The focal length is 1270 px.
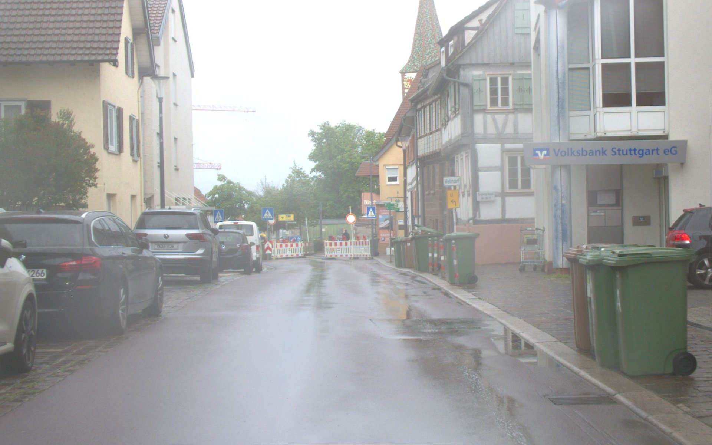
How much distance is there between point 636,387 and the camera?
10438 mm

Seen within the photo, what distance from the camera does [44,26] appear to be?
39433 millimetres

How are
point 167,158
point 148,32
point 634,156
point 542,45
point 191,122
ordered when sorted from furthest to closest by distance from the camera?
point 191,122
point 167,158
point 148,32
point 542,45
point 634,156

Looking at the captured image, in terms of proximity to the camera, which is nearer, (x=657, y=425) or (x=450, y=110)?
(x=657, y=425)

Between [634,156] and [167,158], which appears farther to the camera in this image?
[167,158]

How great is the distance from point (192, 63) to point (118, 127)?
18.9 meters

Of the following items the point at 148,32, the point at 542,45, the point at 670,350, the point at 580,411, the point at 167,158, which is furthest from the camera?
the point at 167,158

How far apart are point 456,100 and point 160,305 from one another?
33926 mm

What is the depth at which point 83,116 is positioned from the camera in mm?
32065

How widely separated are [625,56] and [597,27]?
1.16 m

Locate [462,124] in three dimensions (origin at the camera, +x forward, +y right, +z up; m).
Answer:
(47.01, 4.02, 3.43)

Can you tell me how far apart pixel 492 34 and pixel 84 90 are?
13.4m

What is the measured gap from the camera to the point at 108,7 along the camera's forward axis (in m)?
40.2

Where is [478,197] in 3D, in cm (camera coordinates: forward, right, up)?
(4434, 436, 72)

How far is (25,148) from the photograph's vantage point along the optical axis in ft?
101

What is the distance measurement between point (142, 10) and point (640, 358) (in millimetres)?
37425

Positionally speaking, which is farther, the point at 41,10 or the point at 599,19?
the point at 41,10

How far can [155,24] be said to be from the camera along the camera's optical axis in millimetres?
46148

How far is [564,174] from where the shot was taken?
1178 inches

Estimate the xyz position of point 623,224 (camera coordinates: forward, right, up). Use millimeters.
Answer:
(29608, 6286, -143)

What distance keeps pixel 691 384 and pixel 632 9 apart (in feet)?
60.7

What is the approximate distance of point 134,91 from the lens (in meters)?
43.4

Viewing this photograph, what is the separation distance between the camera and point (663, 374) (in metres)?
10.6
